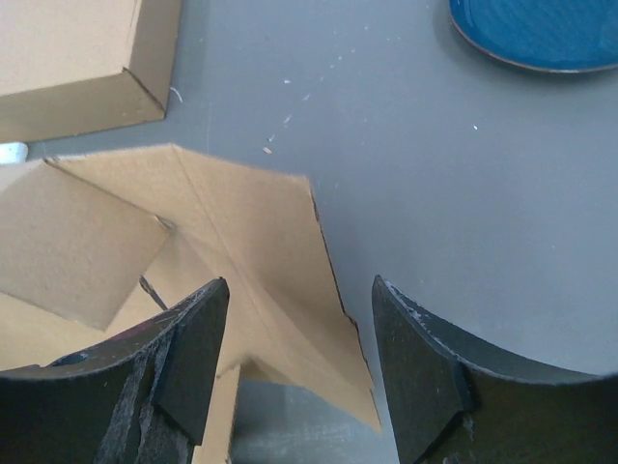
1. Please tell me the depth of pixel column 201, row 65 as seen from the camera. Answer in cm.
Looks like 38.5 cm.
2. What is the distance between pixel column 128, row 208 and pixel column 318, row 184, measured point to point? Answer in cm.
About 17.1 cm apart.
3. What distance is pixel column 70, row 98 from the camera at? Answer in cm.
Roughly 34.3 cm.
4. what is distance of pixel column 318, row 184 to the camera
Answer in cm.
Looks like 31.2 cm.
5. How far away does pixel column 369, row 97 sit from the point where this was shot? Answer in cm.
I'd say 32.9 cm.
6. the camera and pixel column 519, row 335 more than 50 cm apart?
no
